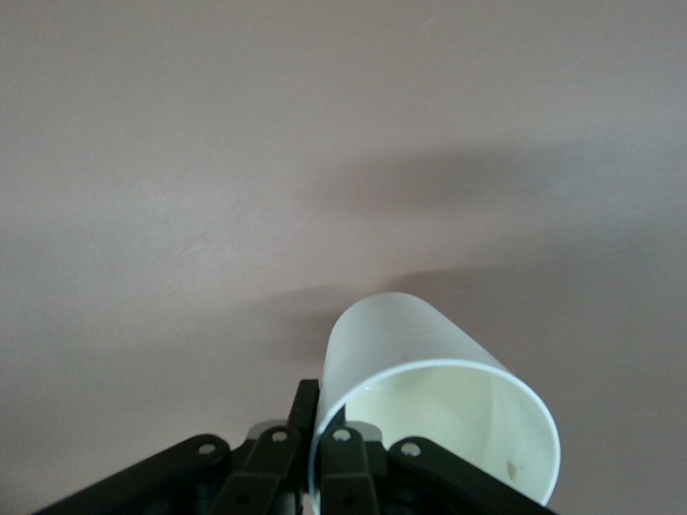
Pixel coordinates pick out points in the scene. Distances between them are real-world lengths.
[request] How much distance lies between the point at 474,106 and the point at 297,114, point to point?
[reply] 9.6 cm
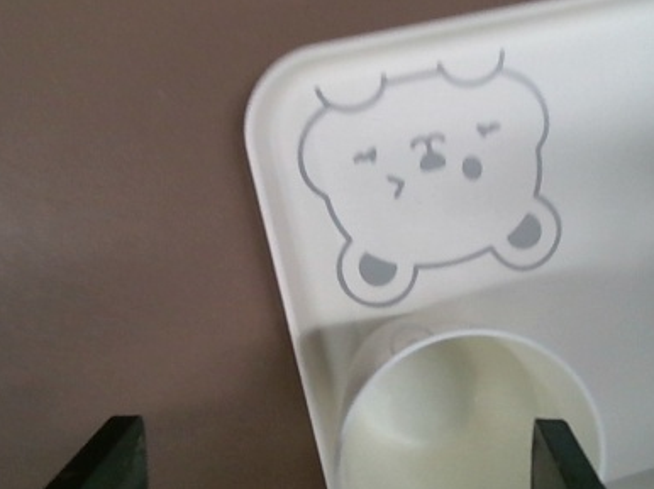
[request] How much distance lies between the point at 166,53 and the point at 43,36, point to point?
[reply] 4.6 cm
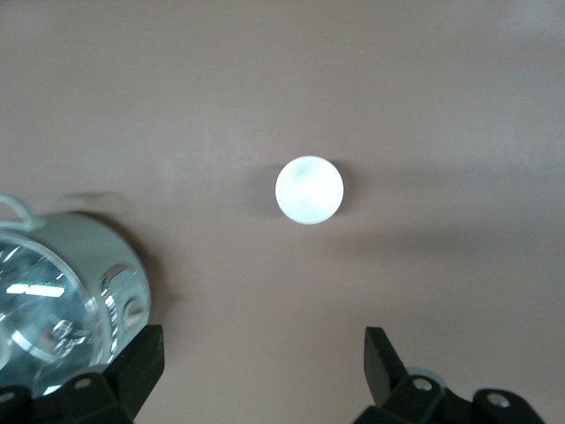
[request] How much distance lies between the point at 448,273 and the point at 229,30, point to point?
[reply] 44.6 cm
